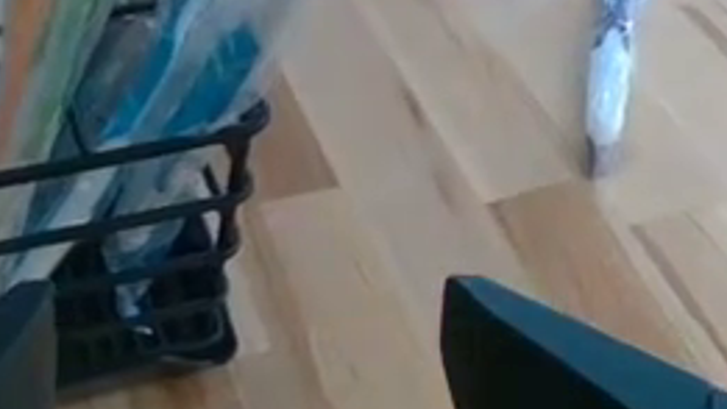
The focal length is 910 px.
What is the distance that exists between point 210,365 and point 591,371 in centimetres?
18.2

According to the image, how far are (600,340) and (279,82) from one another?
250 millimetres

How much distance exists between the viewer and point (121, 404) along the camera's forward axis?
0.244 m

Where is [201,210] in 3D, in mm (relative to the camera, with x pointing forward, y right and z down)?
(195, -36, 1)

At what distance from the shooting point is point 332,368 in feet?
0.879

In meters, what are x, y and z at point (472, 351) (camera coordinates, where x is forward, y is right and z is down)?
(0.102, 0.011, 0.016)

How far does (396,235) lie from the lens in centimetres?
30.2

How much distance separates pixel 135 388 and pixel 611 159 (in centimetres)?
19.0

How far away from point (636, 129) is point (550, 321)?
0.275m

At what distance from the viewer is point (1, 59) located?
16.9 centimetres

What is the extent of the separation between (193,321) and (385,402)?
2.34 inches

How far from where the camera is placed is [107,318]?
0.243m

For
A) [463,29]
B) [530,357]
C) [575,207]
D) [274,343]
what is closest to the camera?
[530,357]

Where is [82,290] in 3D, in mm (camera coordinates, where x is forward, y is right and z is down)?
(218, -70, 22)

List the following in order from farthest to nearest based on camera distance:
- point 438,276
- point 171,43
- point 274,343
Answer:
point 438,276 → point 274,343 → point 171,43

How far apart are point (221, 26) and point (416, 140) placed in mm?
172

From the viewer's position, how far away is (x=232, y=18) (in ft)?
0.521

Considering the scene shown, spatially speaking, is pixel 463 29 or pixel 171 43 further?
pixel 463 29

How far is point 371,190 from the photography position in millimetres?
310

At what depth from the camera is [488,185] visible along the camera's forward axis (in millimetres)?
324

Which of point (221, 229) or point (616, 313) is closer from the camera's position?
point (221, 229)

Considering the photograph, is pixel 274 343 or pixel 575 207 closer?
pixel 274 343

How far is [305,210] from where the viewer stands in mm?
299
